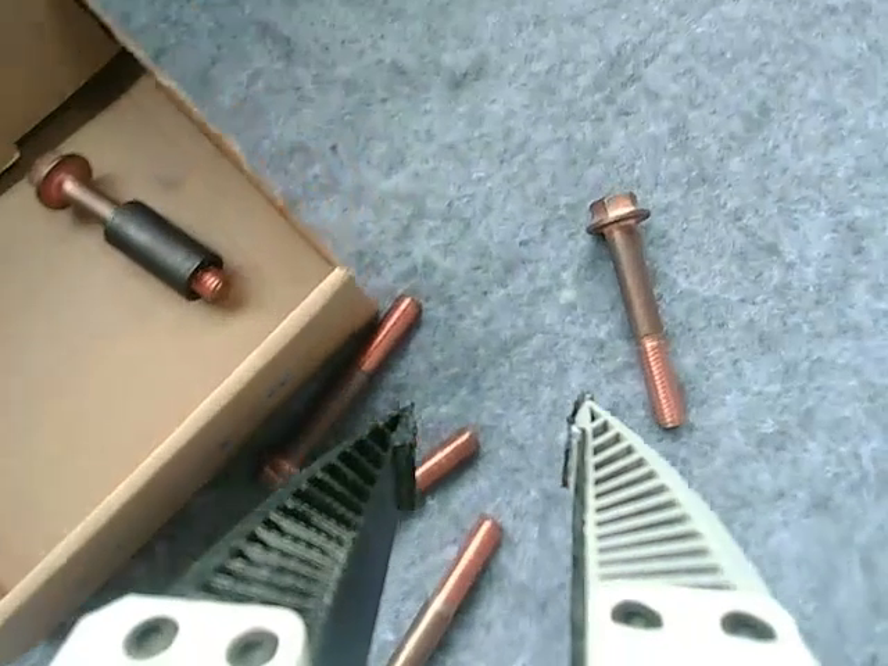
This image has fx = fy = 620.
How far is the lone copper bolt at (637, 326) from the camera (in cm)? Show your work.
Physical size ≈ 7.3 cm
Endpoints: (613, 196), (656, 422)
Apparent size = sqrt((656 - 613)^2 + (422 - 196)^2) = 230 px
Distance from the camera = focal length * physical size / apparent size = 620 * 7.3 / 230 = 19.7 cm
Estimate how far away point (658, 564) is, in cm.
8.9
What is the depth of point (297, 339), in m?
0.162
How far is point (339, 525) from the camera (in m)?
0.098
